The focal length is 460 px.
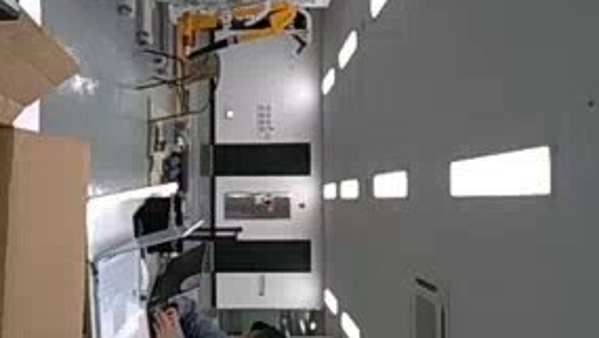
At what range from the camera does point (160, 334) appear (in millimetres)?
1654

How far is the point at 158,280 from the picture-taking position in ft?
5.435

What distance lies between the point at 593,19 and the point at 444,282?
2.313m

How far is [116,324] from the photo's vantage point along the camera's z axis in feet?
3.993

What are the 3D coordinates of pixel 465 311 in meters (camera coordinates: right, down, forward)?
(1.261, 1.104, 3.612)

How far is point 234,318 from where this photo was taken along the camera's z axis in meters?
7.513

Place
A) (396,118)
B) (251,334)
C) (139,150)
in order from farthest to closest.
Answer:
1. (396,118)
2. (139,150)
3. (251,334)

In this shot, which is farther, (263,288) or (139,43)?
(263,288)

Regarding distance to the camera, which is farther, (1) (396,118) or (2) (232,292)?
(2) (232,292)

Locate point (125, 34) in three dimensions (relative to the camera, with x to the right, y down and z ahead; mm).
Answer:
(-1513, -1169, 3839)

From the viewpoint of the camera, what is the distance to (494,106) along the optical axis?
3259 millimetres

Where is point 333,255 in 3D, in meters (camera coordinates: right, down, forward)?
(0.553, 1.486, 7.882)

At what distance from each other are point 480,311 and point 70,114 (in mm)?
3114

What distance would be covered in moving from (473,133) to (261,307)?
5.203 metres

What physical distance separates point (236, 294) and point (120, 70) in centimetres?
485.7

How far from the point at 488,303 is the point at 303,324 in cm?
496.9

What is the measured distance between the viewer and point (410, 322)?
4710 mm

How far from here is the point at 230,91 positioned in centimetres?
721.1

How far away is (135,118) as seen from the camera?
4.048 meters

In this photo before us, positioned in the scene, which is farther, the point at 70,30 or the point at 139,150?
the point at 139,150

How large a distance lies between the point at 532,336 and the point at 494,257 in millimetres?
581

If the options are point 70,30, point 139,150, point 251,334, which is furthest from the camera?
point 139,150

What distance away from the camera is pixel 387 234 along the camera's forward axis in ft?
18.204
